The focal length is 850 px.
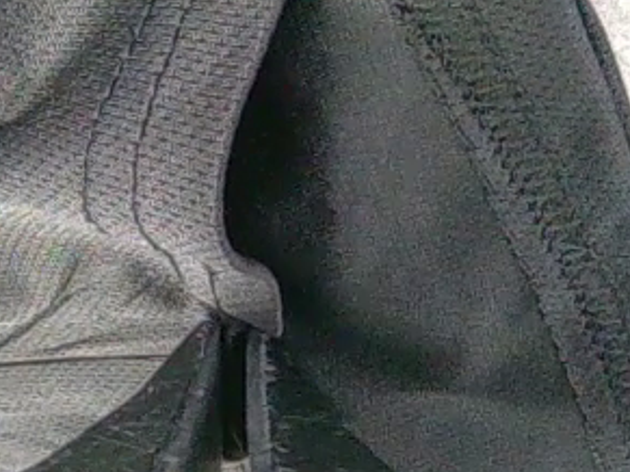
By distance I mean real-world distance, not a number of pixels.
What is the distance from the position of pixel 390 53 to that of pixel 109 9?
35mm

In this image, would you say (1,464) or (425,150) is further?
(1,464)

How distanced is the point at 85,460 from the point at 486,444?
0.247ft

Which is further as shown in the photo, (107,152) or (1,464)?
(1,464)

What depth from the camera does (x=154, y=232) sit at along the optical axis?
12.1 cm

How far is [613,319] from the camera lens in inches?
4.67

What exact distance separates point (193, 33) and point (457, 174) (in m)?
0.038

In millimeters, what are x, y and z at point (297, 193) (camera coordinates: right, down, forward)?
(-3, -6, 121)

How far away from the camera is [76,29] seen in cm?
10.7

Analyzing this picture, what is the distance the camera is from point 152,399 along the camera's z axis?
106 mm

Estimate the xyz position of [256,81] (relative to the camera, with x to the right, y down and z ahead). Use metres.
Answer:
(-0.008, -0.020, 0.111)

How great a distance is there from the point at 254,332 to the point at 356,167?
0.036 m

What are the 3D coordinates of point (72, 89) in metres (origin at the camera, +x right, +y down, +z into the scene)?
(-0.033, -0.020, 0.113)

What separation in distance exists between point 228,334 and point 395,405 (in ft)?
0.098

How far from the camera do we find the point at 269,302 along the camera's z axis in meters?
0.130

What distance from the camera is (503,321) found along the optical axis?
123 millimetres

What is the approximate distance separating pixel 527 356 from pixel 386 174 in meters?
0.035

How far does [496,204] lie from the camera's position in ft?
0.366

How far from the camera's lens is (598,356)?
0.122 m

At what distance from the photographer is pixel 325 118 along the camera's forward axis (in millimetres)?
112
